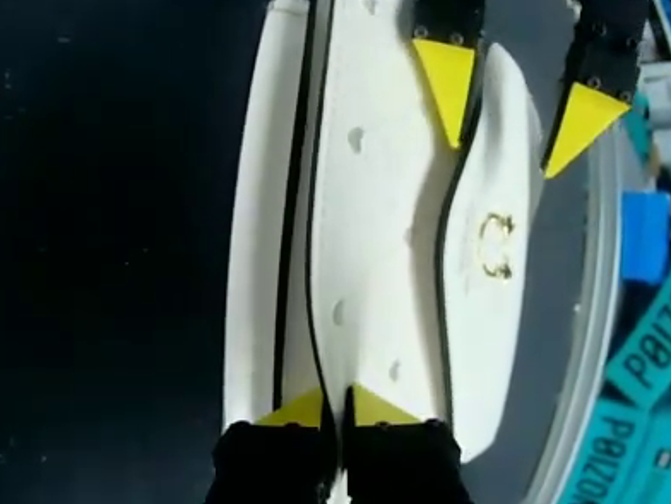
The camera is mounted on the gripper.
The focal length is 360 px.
> Report the point-to-point distance between point (192,179) and point (112,456).
Options: 7.5 cm | 10.5 cm
10.5 cm
> What's the depth of point (637,287) in this frame?
Options: 56.7 cm | 30.7 cm | 16.7 cm
56.7 cm
> which is nearer, point (192,179) or point (415,223)
Options: point (192,179) | point (415,223)
point (192,179)
